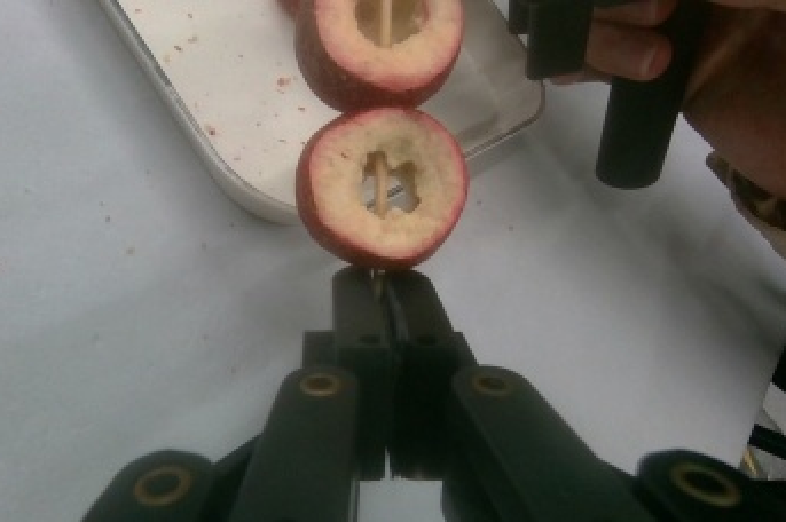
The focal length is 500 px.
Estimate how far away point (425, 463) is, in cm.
7.8
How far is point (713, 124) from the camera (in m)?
0.19
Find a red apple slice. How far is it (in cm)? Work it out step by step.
Pixel: (386, 239)
Edge pixels: (296, 188), (466, 188)
Apparent span = 466 - 296 = 170 px
Real span ~ 3.2 cm
Depth = focal length * real span / apparent span = 500 * 3.2 / 170 = 9.4 cm
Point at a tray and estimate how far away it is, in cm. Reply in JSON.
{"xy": [211, 46], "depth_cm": 14.9}
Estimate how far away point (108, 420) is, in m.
0.10
